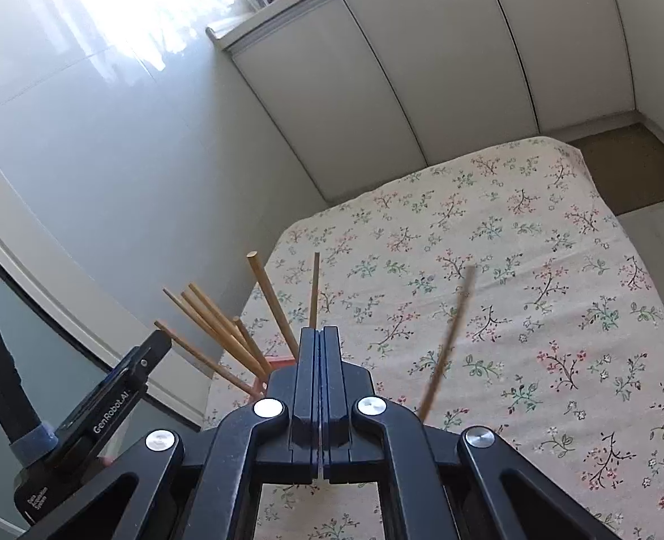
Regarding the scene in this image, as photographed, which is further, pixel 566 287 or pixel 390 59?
pixel 390 59

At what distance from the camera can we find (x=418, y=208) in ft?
1.90

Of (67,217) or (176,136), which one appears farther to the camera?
(176,136)

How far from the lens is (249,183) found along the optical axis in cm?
91.4

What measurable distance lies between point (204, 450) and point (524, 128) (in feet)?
3.83

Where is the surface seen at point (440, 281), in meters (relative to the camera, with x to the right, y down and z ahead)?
(0.148, 0.017, 0.461)

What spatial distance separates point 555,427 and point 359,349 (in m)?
0.27

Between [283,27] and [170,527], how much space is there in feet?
3.58

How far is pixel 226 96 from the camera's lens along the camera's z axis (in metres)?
0.88

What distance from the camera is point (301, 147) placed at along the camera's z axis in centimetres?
113.5

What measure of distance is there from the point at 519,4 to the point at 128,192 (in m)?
1.08

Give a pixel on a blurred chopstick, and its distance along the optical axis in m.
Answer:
(446,348), 0.383 m

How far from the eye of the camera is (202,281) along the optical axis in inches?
27.85

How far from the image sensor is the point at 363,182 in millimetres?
1194

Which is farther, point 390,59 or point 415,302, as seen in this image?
point 390,59

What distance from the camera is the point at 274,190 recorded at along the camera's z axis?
1.01m

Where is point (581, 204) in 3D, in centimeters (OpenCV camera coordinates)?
(35.7, -8.7, 39.5)

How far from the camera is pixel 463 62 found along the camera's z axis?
81.2cm
